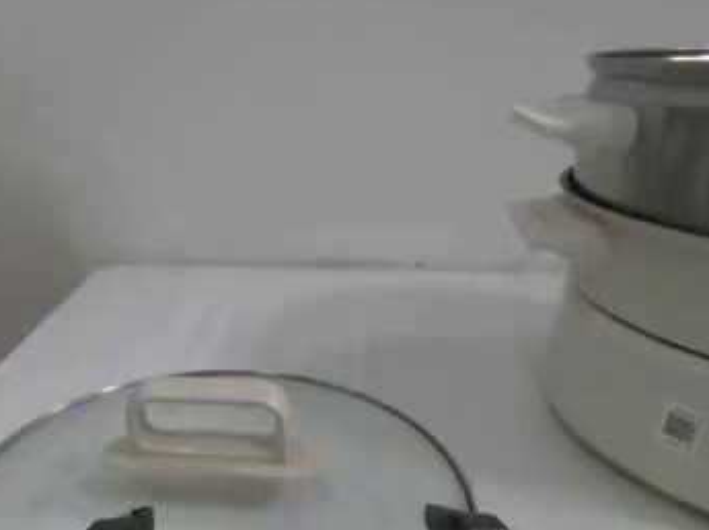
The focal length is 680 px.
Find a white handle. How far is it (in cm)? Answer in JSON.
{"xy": [594, 126], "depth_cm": 33.5}
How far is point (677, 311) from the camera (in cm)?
32.6
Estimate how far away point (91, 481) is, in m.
0.394
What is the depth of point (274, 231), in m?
0.734
